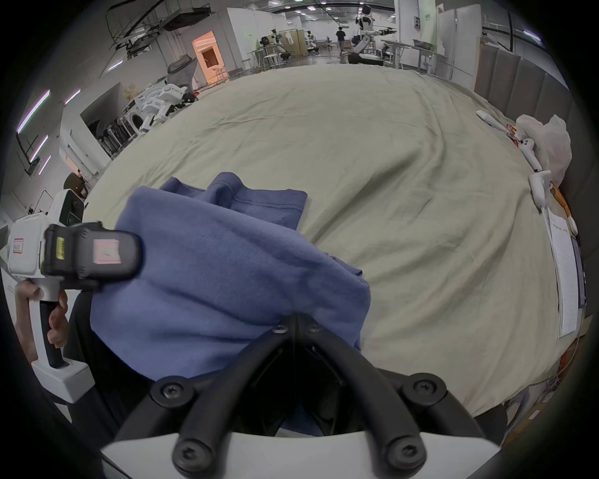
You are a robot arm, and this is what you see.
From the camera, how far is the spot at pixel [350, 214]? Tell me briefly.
137mm from the camera.
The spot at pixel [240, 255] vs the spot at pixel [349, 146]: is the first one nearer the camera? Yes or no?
Yes.
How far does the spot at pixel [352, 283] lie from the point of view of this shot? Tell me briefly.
Roughly 101mm from the viewpoint.
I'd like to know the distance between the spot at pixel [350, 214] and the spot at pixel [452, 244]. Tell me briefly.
91mm or so.
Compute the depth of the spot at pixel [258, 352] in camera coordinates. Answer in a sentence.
It's roughly 66mm from the lens.
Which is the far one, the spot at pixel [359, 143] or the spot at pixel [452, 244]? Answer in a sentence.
That would be the spot at pixel [359, 143].
